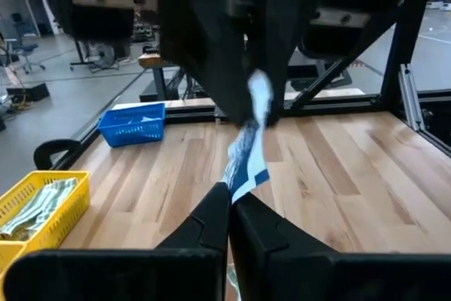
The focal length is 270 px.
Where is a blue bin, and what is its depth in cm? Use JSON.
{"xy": [133, 125], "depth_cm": 61.4}
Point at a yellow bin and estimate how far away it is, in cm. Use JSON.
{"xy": [12, 212], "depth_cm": 41.3}
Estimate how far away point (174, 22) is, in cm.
14.4
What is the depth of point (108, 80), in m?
4.679
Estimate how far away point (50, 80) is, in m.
5.049
